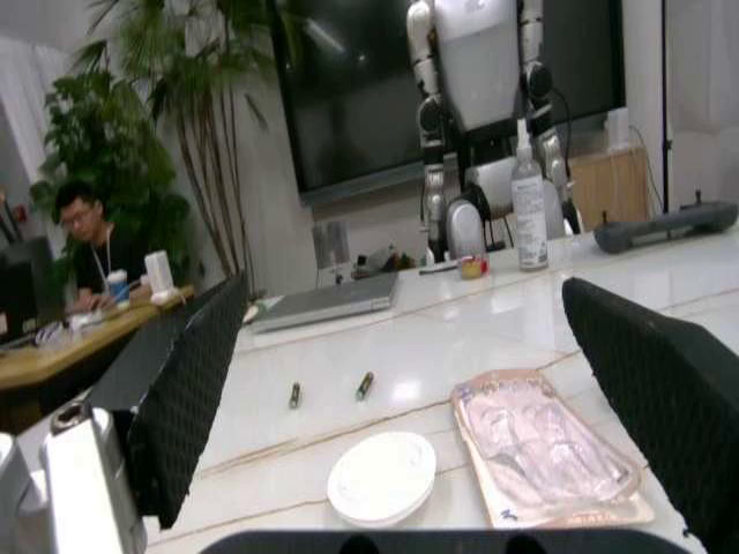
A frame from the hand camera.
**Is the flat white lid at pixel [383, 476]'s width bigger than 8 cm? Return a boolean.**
true

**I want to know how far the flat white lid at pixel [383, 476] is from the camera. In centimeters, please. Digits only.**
34.0

